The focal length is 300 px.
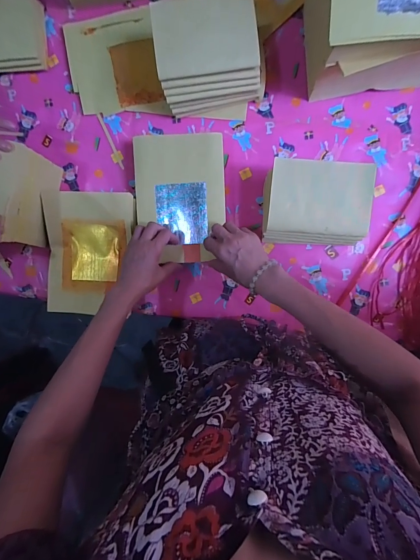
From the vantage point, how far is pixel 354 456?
20.9 centimetres

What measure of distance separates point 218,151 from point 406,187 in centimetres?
35.8

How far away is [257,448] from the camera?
23.3 centimetres

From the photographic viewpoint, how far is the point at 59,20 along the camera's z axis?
55.8 centimetres

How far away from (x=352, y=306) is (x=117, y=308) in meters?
0.44

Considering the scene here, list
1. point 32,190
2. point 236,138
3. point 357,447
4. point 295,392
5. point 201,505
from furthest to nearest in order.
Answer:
point 236,138 → point 32,190 → point 295,392 → point 357,447 → point 201,505

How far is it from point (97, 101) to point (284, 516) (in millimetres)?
663

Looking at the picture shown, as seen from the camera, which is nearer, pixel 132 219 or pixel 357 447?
pixel 357 447

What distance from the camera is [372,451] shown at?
226 millimetres

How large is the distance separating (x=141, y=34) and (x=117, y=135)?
183 mm

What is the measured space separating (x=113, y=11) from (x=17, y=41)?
7.05 inches

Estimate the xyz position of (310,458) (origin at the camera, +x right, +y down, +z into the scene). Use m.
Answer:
(0.071, 0.126, 0.214)

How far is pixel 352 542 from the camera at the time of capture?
16.9 cm

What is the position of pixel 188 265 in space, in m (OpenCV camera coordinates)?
(-0.043, -0.028, 0.594)

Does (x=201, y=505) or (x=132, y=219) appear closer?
(x=201, y=505)

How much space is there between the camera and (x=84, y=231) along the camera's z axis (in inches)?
22.30

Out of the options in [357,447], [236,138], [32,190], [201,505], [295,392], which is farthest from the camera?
[236,138]

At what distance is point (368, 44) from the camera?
420 millimetres

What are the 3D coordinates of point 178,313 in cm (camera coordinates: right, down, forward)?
(-6.3, 6.7, 60.3)

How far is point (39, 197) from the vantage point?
537 millimetres

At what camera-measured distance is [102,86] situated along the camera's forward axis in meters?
0.56

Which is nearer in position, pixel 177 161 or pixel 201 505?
pixel 201 505

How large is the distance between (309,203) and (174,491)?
438 mm
